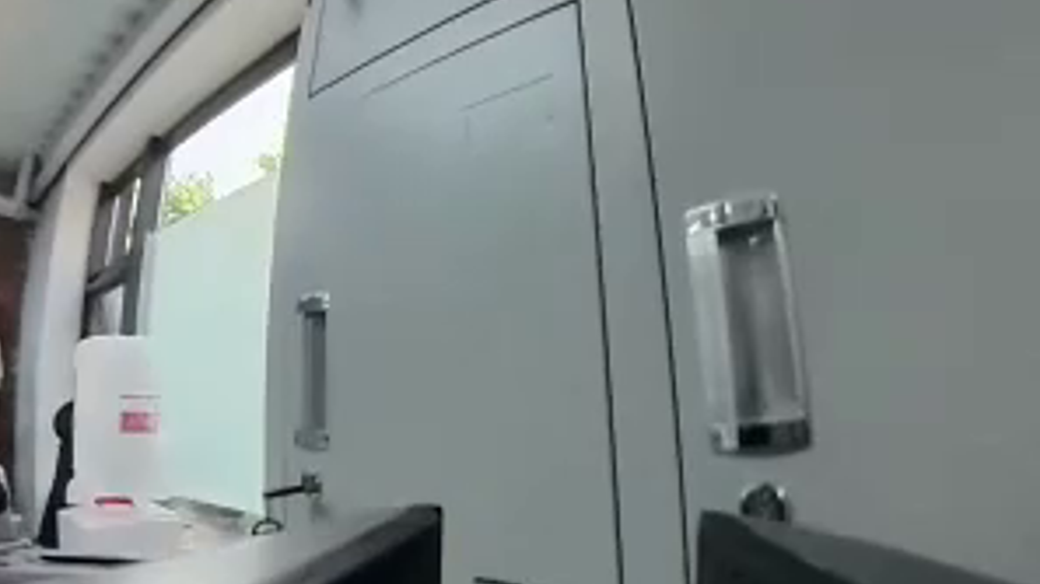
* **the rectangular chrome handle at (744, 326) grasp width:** 4 centimetres
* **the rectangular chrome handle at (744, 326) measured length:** 11 centimetres
